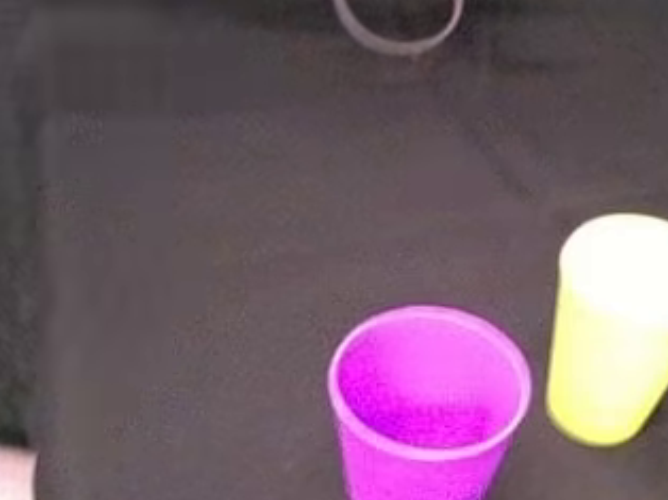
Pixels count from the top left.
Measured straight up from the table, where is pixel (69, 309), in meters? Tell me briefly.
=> Its height is 0.000 metres.
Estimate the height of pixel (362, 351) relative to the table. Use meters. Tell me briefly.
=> It's 0.076 metres up.
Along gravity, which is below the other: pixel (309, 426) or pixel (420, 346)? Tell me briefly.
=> It's pixel (309, 426).
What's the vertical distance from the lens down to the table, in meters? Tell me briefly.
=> It's 0.280 metres up.
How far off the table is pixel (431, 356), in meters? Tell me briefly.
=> Its height is 0.065 metres.
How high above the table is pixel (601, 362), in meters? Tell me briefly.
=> Its height is 0.055 metres.
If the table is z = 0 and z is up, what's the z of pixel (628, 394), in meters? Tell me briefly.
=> Its height is 0.039 metres.
